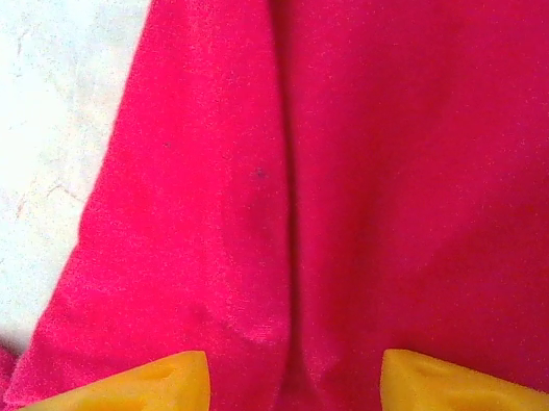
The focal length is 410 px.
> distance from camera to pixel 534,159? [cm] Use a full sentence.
The range from the camera to pixel 534,159 is 7.4 cm.
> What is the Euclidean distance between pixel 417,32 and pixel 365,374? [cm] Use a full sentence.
The estimated distance from pixel 365,374 to pixel 417,32 is 7.7 cm.
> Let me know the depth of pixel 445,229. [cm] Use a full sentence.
Pixel 445,229 sits 8.3 cm from the camera.
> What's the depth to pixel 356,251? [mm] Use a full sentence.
Relative to the camera, pixel 356,251 sits at a depth of 92 mm.
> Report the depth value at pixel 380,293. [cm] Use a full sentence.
The depth of pixel 380,293 is 9.2 cm.
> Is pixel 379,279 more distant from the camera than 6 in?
nope
